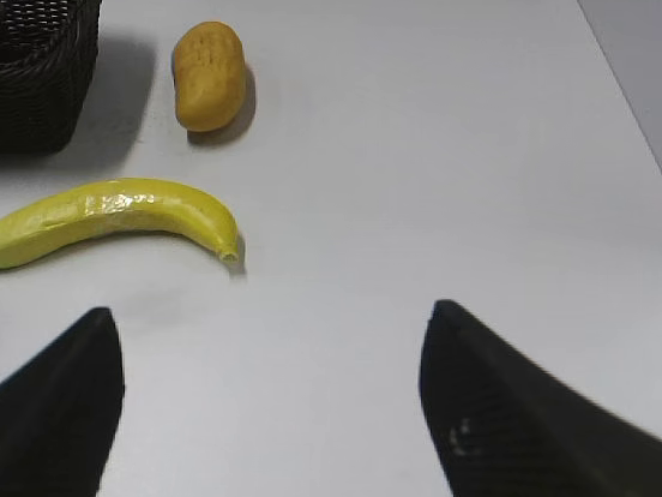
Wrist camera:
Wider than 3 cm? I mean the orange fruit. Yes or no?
yes
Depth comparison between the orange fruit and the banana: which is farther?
the orange fruit
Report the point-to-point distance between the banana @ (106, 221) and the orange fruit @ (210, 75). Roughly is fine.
15 cm
